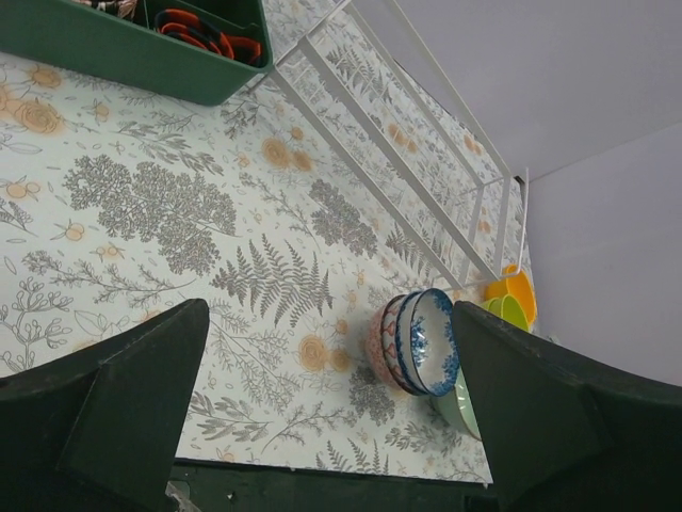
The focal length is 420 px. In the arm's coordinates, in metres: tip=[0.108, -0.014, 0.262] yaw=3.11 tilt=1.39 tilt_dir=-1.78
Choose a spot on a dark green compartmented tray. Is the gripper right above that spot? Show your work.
Dark green compartmented tray: at (67, 34)
Going straight down, the gripper lands at: (98, 382)
Error right in the picture ≈ -0.095 m
Error up in the picture ≈ 0.240 m
Picture right, in the arm's axes = (cos(yaw), sin(yaw)) = (cos(3.11), sin(3.11)) = (-1.000, 0.032)
Picture up, in the arm's axes = (-sin(yaw), cos(yaw)) = (-0.032, -1.000)
Move = error right × picture right + error up × picture up = -0.095 × (-1.000, 0.032) + 0.240 × (-0.032, -1.000) = (0.087, -0.243) m
New position = tip + move = (0.108, -0.014) + (0.087, -0.243) = (0.195, -0.257) m
Distance to move = √(0.087² + (-0.243)²) = 0.258 m
Lined up (within 0.02 m)? 0.258 ≥ 0.02, so no
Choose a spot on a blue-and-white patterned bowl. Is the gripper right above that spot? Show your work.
Blue-and-white patterned bowl: at (434, 354)
Going straight down, the gripper lands at: (98, 382)
Error right in the picture ≈ 0.351 m
Error up in the picture ≈ 0.066 m
Picture right, in the arm's axes = (cos(yaw), sin(yaw)) = (cos(3.11), sin(3.11)) = (-1.000, 0.032)
Picture up, in the arm's axes = (-sin(yaw), cos(yaw)) = (-0.032, -1.000)
Move = error right × picture right + error up × picture up = 0.351 × (-1.000, 0.032) + 0.066 × (-0.032, -1.000) = (-0.353, -0.055) m
New position = tip + move = (0.108, -0.014) + (-0.353, -0.055) = (-0.245, -0.069) m
Distance to move = √((-0.353)² + (-0.055)²) = 0.357 m
Lined up (within 0.02 m)? 0.357 ≥ 0.02, so no
